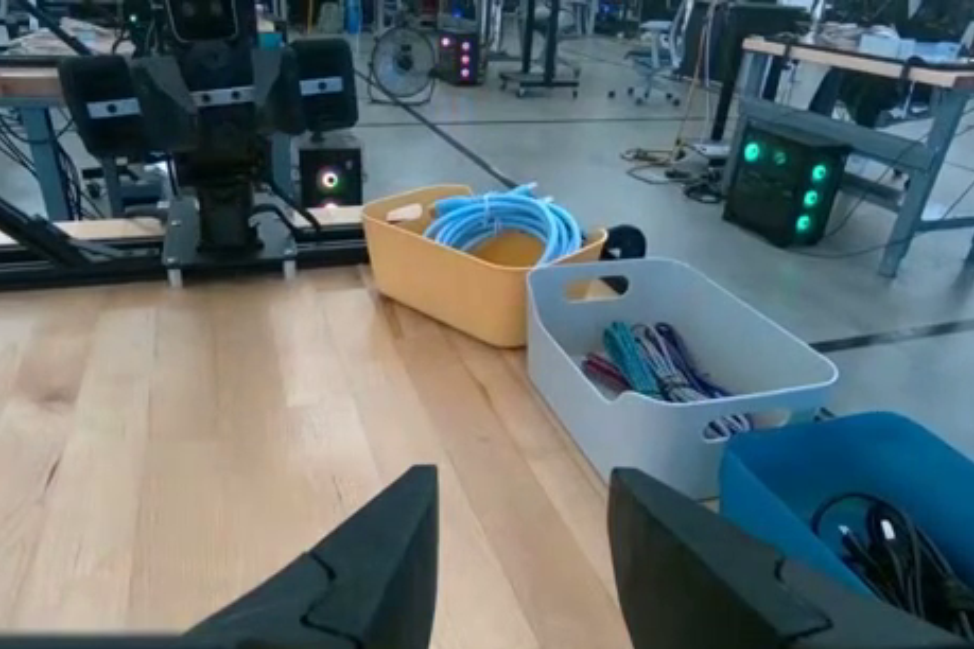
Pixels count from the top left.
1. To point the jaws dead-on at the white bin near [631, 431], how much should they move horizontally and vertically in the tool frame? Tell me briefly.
It's 3.2 inches to the right and 4.1 inches down.
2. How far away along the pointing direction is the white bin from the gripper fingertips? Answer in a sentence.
Counting only the direction the gripper points, the white bin is ahead of the jaw tips by 9.8 inches.
